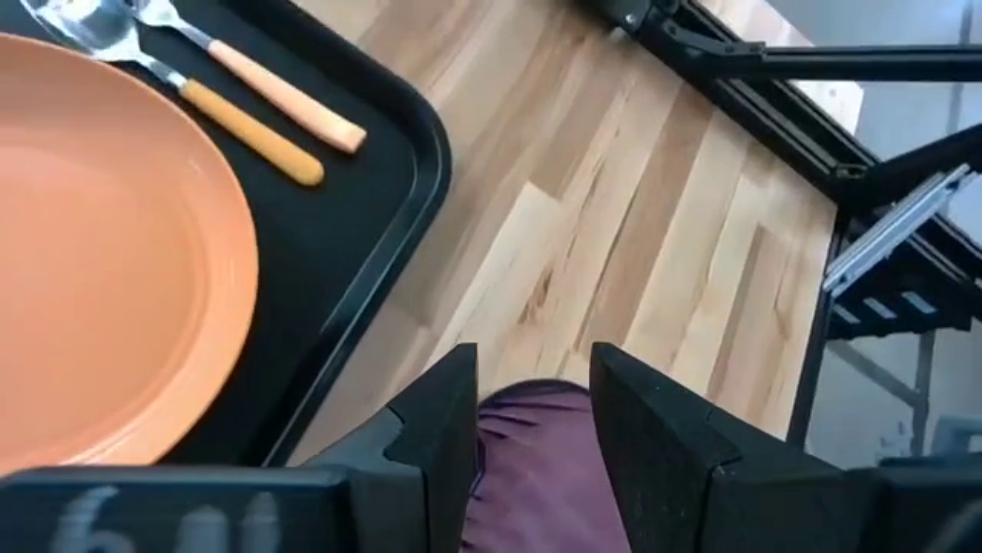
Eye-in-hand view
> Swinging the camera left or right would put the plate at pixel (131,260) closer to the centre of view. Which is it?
left
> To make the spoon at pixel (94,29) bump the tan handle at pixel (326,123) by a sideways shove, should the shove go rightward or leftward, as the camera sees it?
rightward
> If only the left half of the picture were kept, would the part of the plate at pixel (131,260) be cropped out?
no
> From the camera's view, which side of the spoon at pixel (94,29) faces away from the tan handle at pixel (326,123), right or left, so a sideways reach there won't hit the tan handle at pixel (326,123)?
left
